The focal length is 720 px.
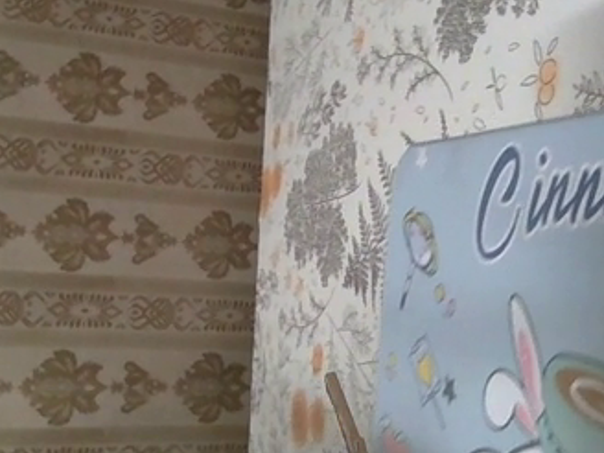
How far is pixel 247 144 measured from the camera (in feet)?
2.474

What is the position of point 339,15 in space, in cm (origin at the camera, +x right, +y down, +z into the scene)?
(2.6, -14.1, 48.2)

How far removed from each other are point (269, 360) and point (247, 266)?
6.67 inches

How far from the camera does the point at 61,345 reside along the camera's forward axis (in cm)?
69.0

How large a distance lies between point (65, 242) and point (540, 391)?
2.064ft

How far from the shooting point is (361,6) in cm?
44.4

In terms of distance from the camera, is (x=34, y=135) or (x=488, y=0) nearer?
(x=488, y=0)

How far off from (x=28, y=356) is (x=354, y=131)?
41.0cm

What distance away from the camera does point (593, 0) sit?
23.0cm

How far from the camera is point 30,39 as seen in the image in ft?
2.309

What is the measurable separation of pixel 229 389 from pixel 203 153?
23.8cm

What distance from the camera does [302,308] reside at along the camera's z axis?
51.2 centimetres

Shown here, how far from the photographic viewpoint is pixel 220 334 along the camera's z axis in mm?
730

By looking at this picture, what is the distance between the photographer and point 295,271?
0.539 metres

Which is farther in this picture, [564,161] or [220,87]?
[220,87]

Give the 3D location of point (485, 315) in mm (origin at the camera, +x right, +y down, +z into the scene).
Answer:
(37, 18, 144)

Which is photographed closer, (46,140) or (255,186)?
(46,140)

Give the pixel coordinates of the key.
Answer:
(356, 446)
